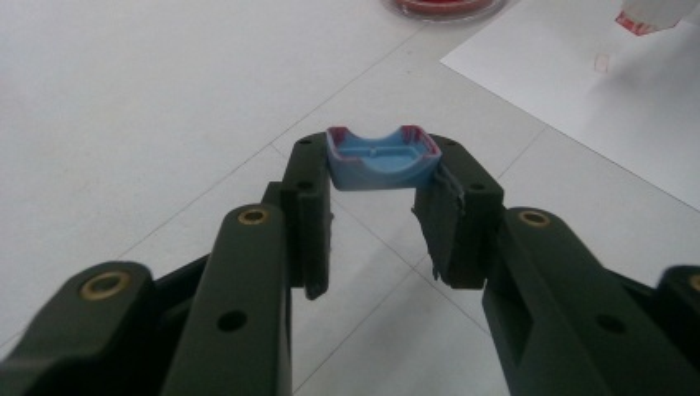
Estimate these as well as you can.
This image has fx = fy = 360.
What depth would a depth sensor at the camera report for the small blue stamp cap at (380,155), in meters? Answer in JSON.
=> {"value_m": 0.103}
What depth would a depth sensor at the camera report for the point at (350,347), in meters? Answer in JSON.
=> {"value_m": 0.121}
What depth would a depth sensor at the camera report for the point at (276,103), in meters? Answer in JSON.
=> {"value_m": 0.188}
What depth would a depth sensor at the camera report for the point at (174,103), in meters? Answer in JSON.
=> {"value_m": 0.196}
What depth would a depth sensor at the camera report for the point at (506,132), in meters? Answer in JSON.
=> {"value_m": 0.162}
